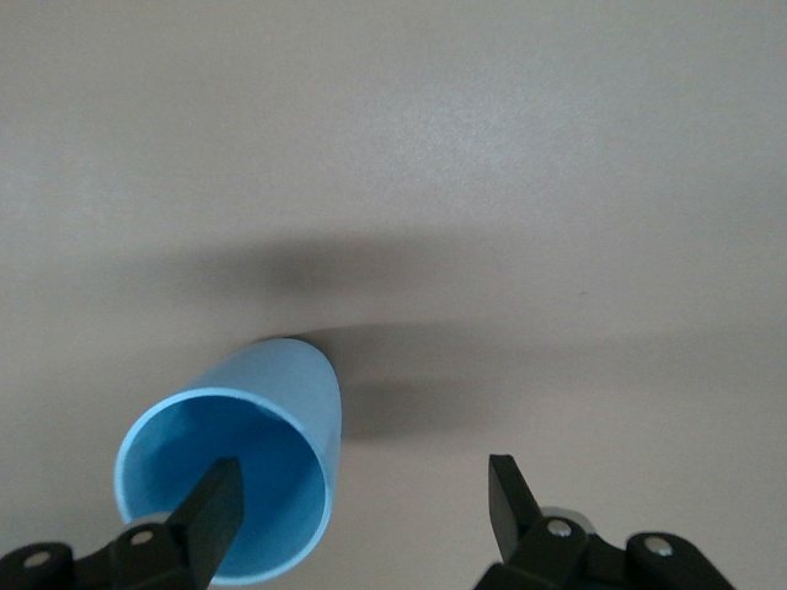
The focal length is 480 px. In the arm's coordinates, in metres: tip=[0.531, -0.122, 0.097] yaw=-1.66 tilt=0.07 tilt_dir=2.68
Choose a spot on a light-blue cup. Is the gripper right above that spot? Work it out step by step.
Light-blue cup: at (223, 414)
Where the gripper would land: (380, 370)
Gap right in the image ≈ -0.081 m
Gap up in the image ≈ -0.016 m
Image right, in the arm's axes = (cos(yaw), sin(yaw)) = (cos(-1.66), sin(-1.66)) = (-0.089, -0.996)
Image up, in the arm's axes = (-sin(yaw), cos(yaw)) = (0.996, -0.089)
Move = gap right × image right + gap up × image up = -0.081 × (-0.089, -0.996) + (-0.016) × (0.996, -0.089) = (-0.009, 0.082) m
New position = tip + move = (0.531, -0.122) + (-0.009, 0.082) = (0.522, -0.040) m
Distance to move = √((-0.009)² + 0.082²) = 0.082 m
Lined up (within 0.02 m)? 0.082 ≥ 0.02, so no
